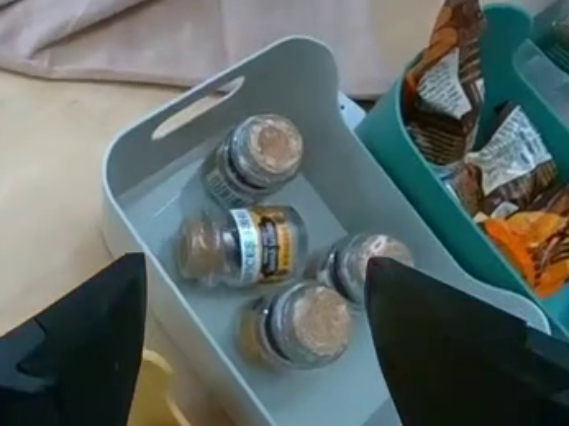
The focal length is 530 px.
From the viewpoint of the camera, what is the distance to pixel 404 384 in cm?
9.4

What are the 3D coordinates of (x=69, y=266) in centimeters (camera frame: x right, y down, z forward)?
(-11.1, 2.8, 26.1)

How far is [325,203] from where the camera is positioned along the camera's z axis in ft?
1.082

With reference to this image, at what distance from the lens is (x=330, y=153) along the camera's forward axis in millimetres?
305

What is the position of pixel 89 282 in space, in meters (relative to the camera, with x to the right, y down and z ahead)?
(-0.033, 0.012, 0.087)

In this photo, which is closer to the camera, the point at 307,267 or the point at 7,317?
the point at 7,317

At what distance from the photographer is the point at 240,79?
252 millimetres

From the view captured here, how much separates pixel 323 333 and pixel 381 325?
0.146 meters

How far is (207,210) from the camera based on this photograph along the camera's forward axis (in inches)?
10.69

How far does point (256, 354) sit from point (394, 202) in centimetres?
10.7

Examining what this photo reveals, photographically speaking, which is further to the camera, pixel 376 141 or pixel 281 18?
pixel 281 18

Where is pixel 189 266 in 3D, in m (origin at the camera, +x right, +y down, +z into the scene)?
(-0.047, 0.026, 0.260)

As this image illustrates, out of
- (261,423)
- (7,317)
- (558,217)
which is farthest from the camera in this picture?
(558,217)

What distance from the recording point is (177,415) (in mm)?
210

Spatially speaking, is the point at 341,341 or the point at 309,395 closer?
the point at 341,341

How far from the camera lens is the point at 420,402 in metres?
0.089

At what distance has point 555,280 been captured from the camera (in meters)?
0.365

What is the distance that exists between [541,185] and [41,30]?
0.323 metres

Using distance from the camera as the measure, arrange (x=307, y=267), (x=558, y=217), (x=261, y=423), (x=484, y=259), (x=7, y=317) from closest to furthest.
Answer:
1. (x=261, y=423)
2. (x=7, y=317)
3. (x=484, y=259)
4. (x=307, y=267)
5. (x=558, y=217)

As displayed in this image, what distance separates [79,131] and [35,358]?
245mm

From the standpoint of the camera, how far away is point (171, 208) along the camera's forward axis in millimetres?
293

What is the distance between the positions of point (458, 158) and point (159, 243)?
17.9 centimetres
